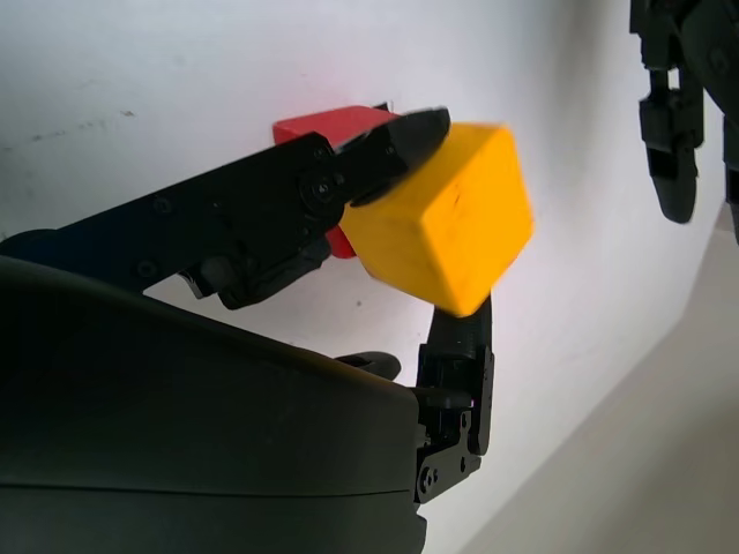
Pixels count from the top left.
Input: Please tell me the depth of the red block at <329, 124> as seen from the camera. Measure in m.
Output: ~0.20 m
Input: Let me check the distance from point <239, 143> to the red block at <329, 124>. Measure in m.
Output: ~0.04 m
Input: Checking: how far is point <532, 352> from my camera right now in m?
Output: ~0.48 m
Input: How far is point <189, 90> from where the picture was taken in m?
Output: ~0.17 m
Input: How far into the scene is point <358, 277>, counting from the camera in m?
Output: ~0.27 m
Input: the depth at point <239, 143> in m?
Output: ~0.19 m
